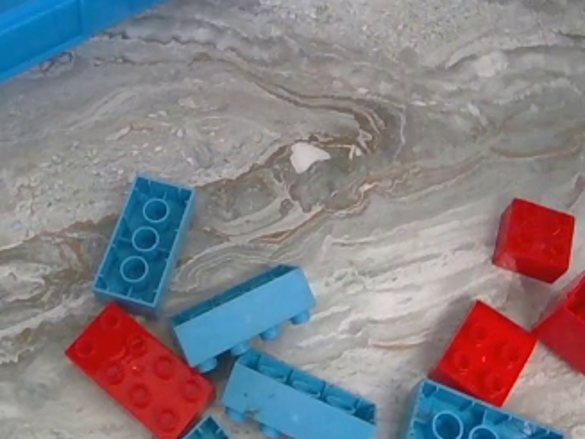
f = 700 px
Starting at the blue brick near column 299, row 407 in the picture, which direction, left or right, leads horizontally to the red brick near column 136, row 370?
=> left
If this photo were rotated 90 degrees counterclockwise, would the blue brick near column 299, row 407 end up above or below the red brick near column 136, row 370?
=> above
